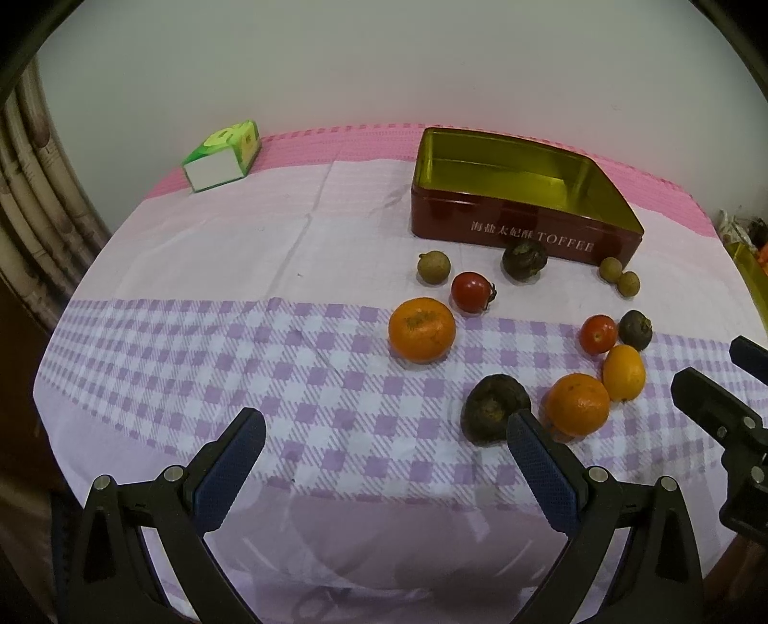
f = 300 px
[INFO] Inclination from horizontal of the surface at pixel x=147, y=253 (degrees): 0
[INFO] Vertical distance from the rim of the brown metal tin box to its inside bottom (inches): 2.0
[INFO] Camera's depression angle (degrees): 54
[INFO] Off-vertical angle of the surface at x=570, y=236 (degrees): 1
